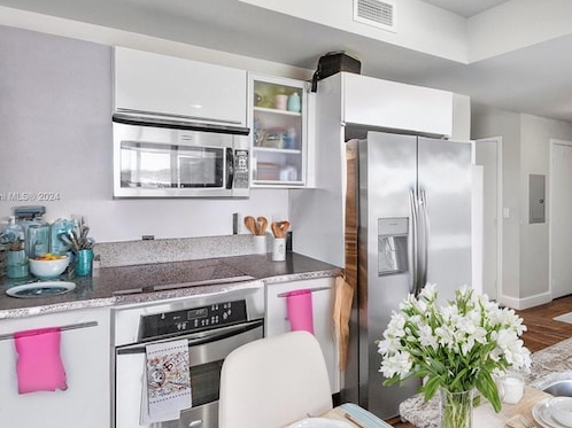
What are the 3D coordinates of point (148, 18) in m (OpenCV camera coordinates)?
(-0.80, -1.14, 2.26)

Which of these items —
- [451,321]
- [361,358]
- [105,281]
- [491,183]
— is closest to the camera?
[451,321]

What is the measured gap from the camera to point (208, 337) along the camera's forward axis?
2065 millimetres

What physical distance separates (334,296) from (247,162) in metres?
1.00

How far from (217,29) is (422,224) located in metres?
1.77

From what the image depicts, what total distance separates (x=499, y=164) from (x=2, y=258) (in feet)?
16.9

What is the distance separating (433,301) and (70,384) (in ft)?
5.25

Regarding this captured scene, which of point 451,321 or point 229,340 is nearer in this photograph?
point 451,321

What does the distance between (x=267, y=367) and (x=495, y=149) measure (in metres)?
4.81

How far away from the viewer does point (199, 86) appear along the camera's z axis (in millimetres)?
2308

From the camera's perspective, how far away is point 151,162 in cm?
220

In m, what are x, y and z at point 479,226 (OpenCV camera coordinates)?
(1.58, 0.10, 3.26)

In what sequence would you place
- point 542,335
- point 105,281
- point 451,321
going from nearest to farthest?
1. point 451,321
2. point 105,281
3. point 542,335

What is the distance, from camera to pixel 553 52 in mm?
2681

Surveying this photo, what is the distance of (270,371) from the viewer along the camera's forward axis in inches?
49.9

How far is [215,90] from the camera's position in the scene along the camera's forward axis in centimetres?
236

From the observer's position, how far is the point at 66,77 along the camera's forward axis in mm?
2059

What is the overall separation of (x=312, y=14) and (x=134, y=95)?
3.59 ft

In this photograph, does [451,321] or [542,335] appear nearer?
[451,321]

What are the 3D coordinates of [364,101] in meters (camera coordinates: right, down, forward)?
(0.51, -0.73, 2.56)

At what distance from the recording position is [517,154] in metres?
4.82

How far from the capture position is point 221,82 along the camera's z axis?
2.37 meters

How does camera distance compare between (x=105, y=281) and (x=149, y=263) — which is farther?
(x=149, y=263)
